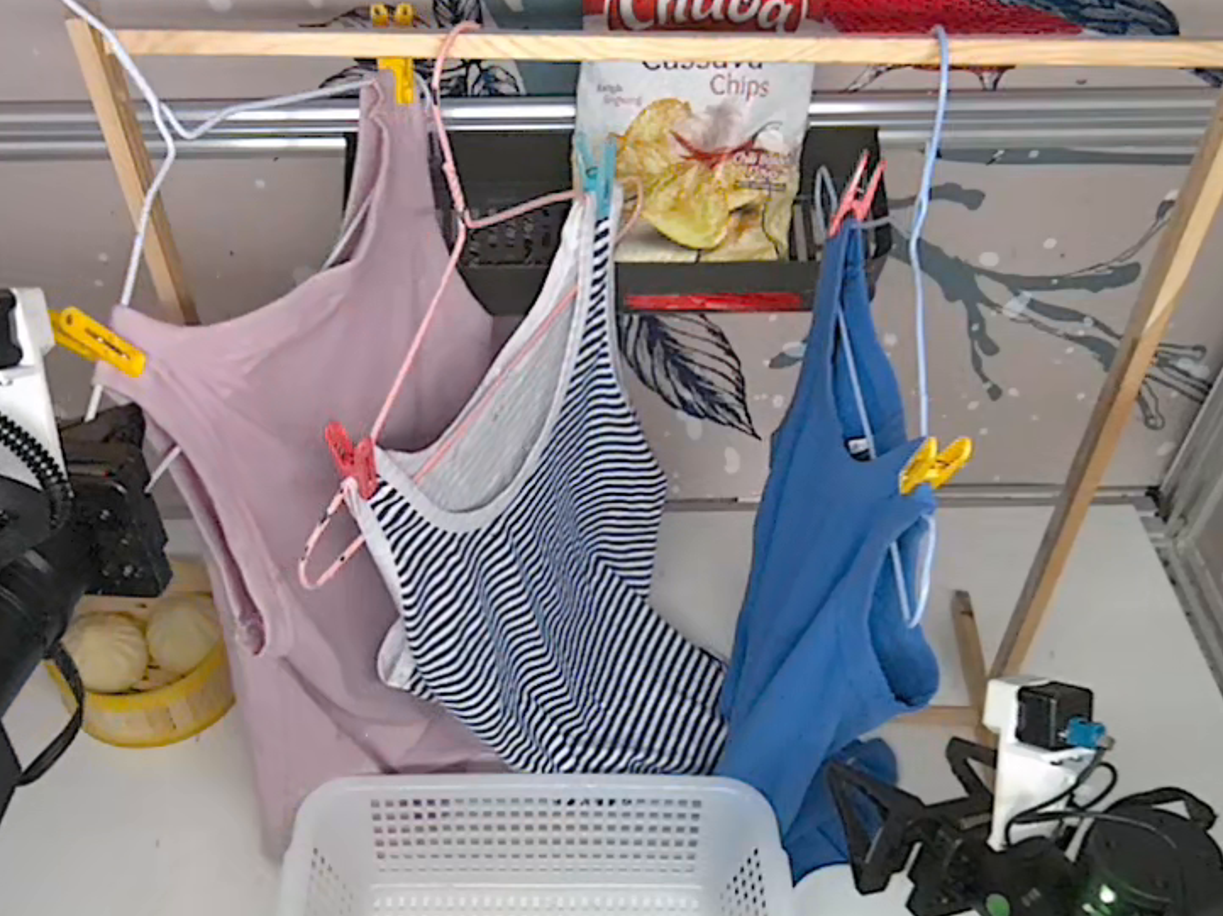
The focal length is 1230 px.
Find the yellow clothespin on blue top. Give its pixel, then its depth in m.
(934, 466), 0.636 m
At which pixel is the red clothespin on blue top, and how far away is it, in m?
(857, 198), 0.799 m
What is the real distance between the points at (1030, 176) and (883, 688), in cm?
52.1
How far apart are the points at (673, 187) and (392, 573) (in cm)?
37.0
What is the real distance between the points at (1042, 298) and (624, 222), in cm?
50.6
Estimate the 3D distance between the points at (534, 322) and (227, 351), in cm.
24.1
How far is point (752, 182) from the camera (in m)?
0.874
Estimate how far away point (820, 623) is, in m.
0.779
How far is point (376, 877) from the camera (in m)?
0.964
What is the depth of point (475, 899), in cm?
96.6
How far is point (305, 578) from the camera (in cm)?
67.9
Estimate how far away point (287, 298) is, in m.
0.673
